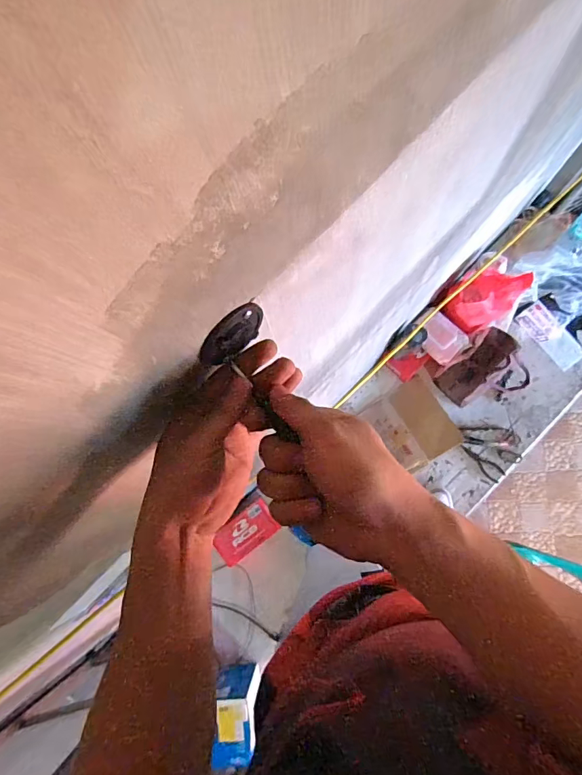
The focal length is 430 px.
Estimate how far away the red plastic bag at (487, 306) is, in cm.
114.2
